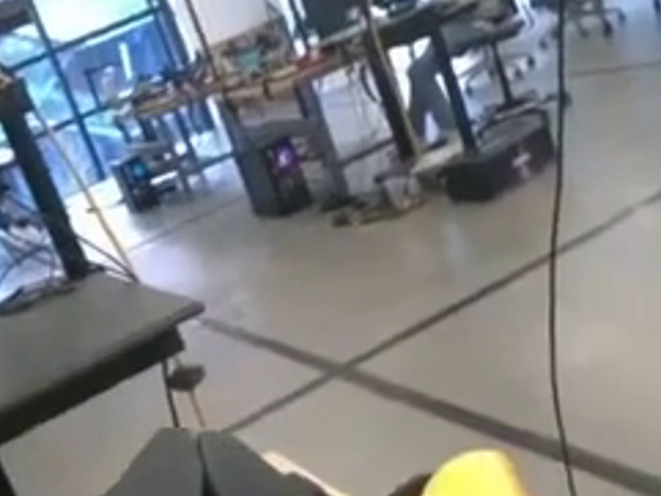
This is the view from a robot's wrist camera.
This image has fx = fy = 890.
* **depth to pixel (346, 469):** 2.70 m
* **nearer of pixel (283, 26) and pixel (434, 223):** pixel (434, 223)
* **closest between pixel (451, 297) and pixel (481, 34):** pixel (451, 297)
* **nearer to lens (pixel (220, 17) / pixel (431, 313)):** pixel (431, 313)
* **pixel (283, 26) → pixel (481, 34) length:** 1.22 m
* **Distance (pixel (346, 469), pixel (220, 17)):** 3.80 m
